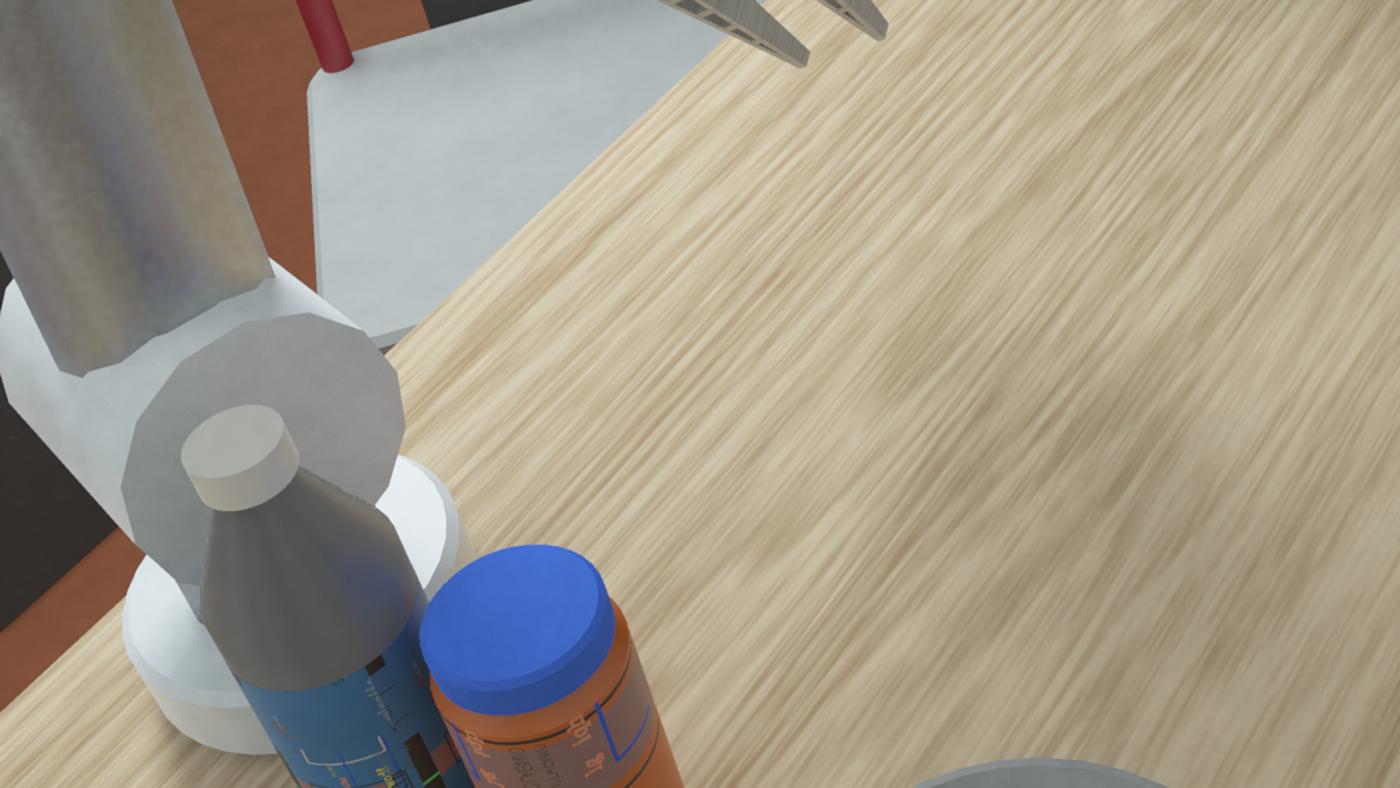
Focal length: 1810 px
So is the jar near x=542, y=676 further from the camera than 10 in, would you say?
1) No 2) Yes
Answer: 2) Yes
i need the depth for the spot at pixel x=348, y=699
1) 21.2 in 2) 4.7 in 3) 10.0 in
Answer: 1) 21.2 in
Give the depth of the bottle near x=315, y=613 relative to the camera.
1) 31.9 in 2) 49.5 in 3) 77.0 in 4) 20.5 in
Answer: 4) 20.5 in
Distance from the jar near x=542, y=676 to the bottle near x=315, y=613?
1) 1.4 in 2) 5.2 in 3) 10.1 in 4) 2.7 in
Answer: 4) 2.7 in
